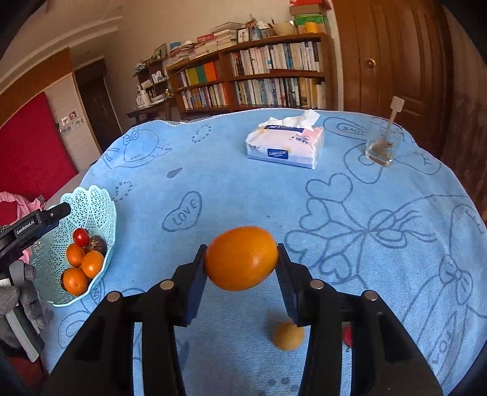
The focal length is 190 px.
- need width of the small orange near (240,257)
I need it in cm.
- Approximately 4.0 centimeters.
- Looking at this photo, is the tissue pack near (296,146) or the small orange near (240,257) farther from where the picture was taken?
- The tissue pack.
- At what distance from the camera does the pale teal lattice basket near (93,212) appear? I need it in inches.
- Approximately 10.2 inches.
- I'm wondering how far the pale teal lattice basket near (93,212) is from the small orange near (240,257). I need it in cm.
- Approximately 31.4 centimeters.
